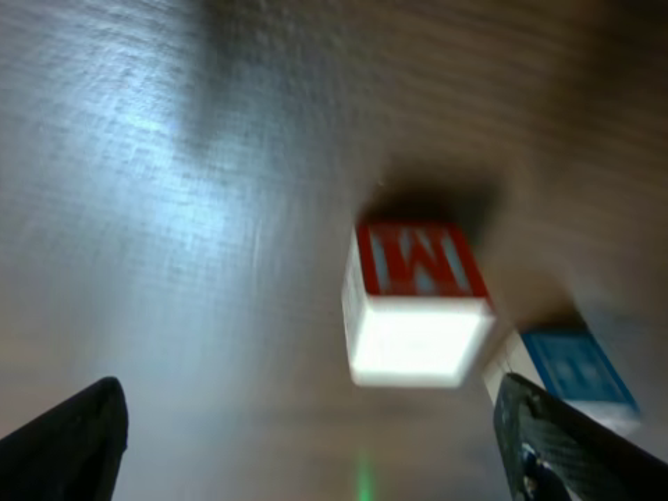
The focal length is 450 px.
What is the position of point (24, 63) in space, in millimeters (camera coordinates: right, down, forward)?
(-63, -38, 87)

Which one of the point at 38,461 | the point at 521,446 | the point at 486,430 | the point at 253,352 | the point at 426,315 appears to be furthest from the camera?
the point at 486,430

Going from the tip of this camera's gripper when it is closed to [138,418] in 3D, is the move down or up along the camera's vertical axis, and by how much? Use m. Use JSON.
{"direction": "down", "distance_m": 0.036}

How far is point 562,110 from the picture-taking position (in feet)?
0.347

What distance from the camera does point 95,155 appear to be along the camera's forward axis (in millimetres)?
102

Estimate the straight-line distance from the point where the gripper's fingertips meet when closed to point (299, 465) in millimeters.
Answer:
148

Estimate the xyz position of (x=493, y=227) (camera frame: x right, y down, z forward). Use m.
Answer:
(0.044, -0.006, 0.128)

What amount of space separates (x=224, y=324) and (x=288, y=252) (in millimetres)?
39

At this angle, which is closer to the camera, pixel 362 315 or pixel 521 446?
pixel 521 446

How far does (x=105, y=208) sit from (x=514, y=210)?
108mm

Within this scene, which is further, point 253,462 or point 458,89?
point 253,462

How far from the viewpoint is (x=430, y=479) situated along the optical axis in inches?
9.65

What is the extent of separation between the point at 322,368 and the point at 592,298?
3.70 inches

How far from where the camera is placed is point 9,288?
0.129 meters

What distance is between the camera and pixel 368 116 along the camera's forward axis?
0.336 feet

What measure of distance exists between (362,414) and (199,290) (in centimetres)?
9.7

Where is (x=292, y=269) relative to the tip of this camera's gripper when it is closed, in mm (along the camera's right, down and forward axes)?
(-5, -29, 38)

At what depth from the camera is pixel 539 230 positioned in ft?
0.426

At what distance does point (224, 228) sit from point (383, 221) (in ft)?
0.140

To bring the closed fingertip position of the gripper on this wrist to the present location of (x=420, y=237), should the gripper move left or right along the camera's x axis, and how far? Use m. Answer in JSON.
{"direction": "right", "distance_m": 0.030}

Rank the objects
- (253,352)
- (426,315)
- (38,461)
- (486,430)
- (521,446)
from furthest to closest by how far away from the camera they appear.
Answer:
1. (486,430)
2. (253,352)
3. (426,315)
4. (521,446)
5. (38,461)

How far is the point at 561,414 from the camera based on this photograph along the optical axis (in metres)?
0.077

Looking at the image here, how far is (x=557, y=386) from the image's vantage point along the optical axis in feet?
0.488

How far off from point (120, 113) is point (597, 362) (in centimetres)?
16.5

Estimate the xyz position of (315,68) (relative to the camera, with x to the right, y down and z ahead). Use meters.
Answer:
(-0.004, -0.038, 0.094)

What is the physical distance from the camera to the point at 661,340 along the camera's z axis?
171 mm

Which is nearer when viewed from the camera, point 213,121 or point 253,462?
point 213,121
